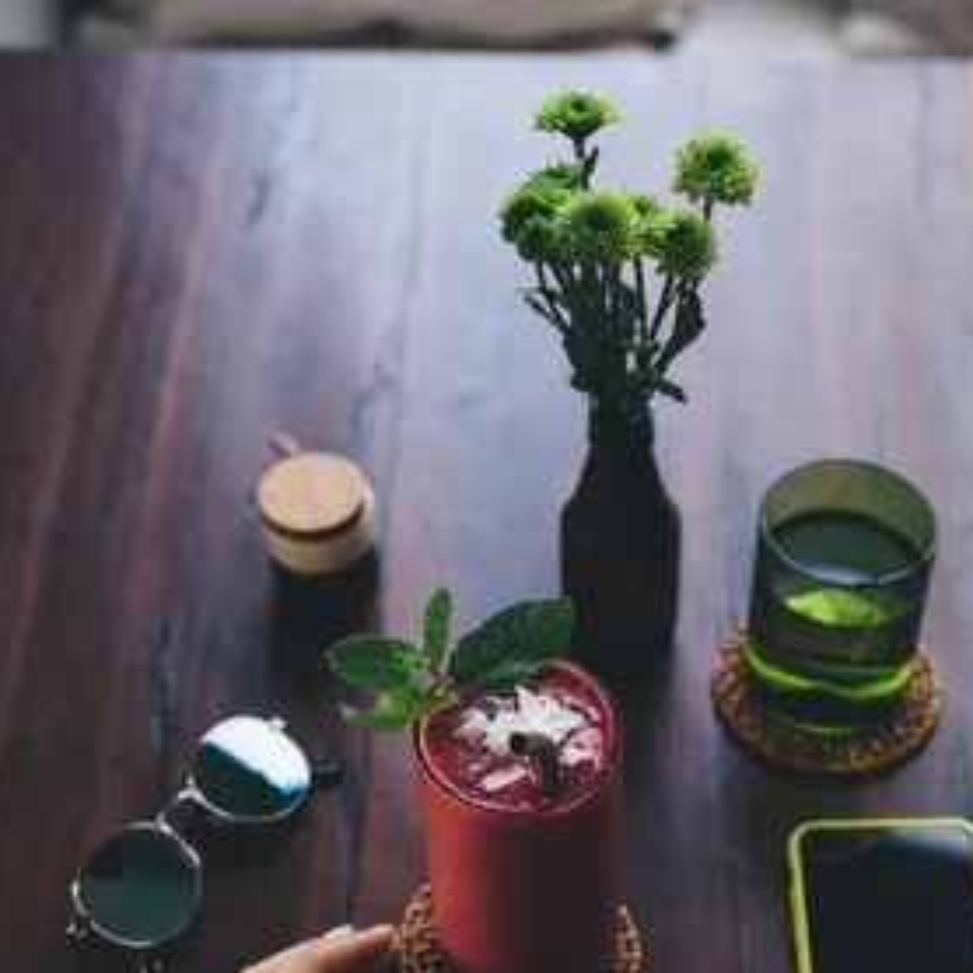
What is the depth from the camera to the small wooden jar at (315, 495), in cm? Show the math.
Opposite edges: (292, 438), (292, 573)
Physical span across the view ≈ 9.1 cm
Apparent span = 573 - 438 = 135 px
Focal length ≈ 1740 px
Distance from the camera = focal length * physical span / apparent span = 1740 * 9.1 / 135 = 117.3 cm
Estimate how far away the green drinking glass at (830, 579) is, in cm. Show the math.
Opposite edges: (856, 459), (824, 732)
Physical span across the view ≈ 17.5 cm
Apparent span = sqrt((856 - 824)^2 + (732 - 459)^2) = 275 px
Distance from the camera = focal length * physical span / apparent span = 1740 * 17.5 / 275 = 110.7 cm
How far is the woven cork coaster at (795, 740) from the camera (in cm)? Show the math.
Opposite edges: (709, 683), (942, 710)
Physical span across the view ≈ 15.3 cm
Apparent span = sqrt((942 - 709)^2 + (710 - 683)^2) = 235 px
Distance from the camera = focal length * physical span / apparent span = 1740 * 15.3 / 235 = 113.3 cm
